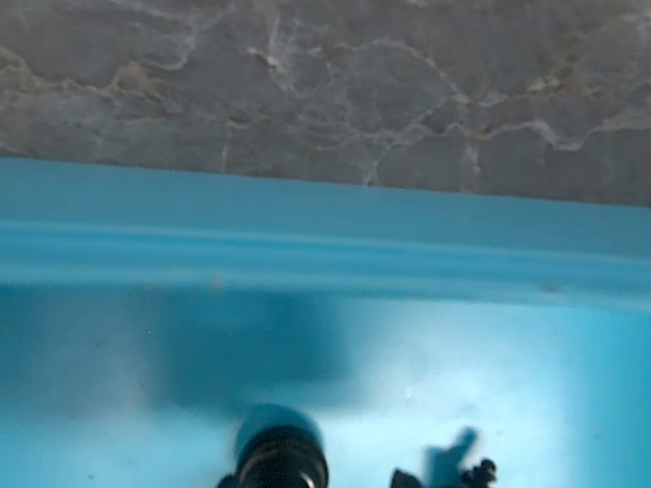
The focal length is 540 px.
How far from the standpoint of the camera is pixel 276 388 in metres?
0.119

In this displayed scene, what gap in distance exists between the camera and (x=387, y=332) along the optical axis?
4.65 inches

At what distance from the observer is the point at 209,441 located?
0.393ft

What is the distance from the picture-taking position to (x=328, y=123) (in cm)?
10.9

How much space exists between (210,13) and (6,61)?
40 mm

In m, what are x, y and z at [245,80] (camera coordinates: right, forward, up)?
(-0.016, 0.105, 0.030)

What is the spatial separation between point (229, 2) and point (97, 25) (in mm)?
25

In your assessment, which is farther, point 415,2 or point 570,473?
point 570,473

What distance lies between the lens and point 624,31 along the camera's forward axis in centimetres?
11.0

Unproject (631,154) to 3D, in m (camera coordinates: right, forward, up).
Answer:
(0.066, 0.117, 0.019)

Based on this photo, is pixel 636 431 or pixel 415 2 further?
pixel 636 431

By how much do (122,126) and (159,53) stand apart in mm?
15

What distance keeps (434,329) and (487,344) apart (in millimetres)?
13

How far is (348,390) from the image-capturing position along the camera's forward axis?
0.395ft

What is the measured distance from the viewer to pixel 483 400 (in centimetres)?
12.4

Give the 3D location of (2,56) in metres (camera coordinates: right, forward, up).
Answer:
(-0.062, 0.099, 0.033)

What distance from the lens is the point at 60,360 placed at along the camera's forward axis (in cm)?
11.2

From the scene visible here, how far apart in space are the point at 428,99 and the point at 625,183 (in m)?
0.048

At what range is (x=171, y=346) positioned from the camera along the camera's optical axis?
114 mm
